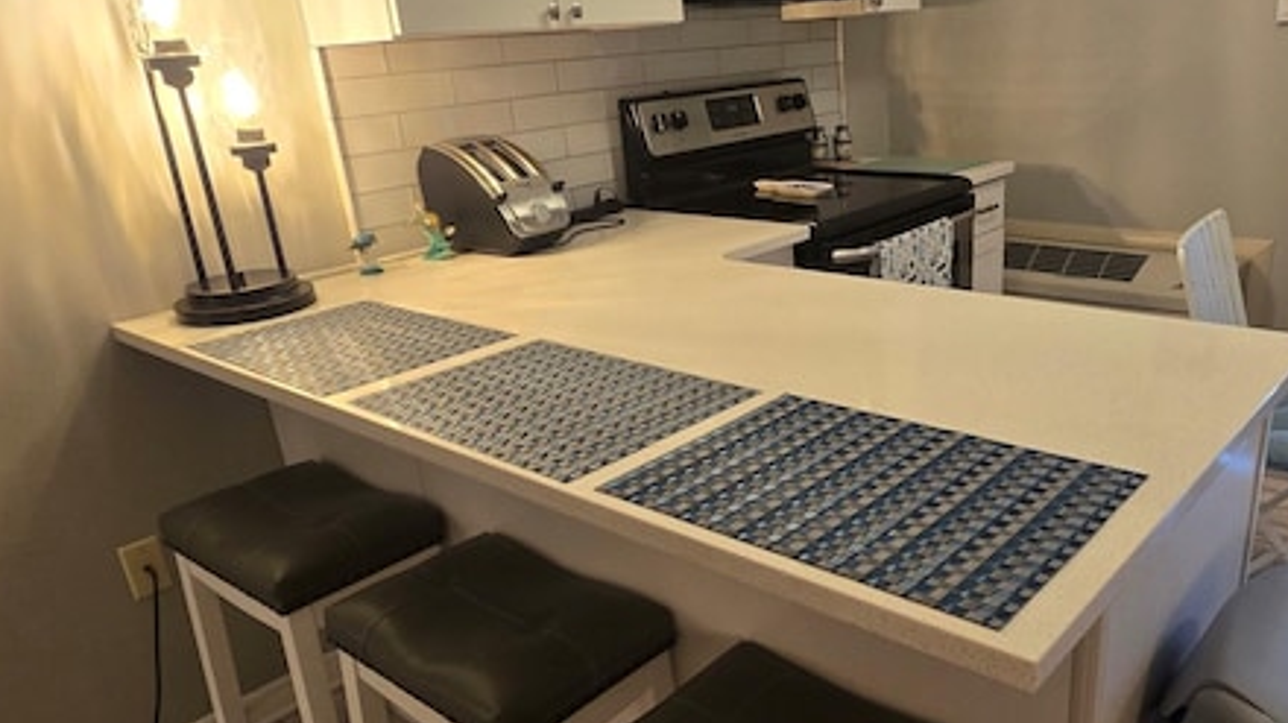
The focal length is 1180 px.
1. Which one is more in the foreground, the bar stool near column 504, row 715 or the toaster near column 493, row 197? Use a full sentence.
Comparing how far the bar stool near column 504, row 715 and the toaster near column 493, row 197 are from the camera, the nearer is the bar stool.
2. Need depth of the point at column 903, row 613 from the camera. Report lengths in m. Roughly is fine. Use a full sentence.
The scene depth at the point at column 903, row 613 is 1.0 metres.
3. Which sits in front relative to the camera, the point at column 329, row 206 or the point at column 358, row 566? Use a full sentence.
The nearer to the camera, of the point at column 329, row 206 and the point at column 358, row 566, is the point at column 358, row 566.
4. For this image, determine the depth of the point at column 51, row 364. Report lengths in m. Roughly is fine. Use a full sentence.
The scene depth at the point at column 51, row 364 is 1.8 metres.
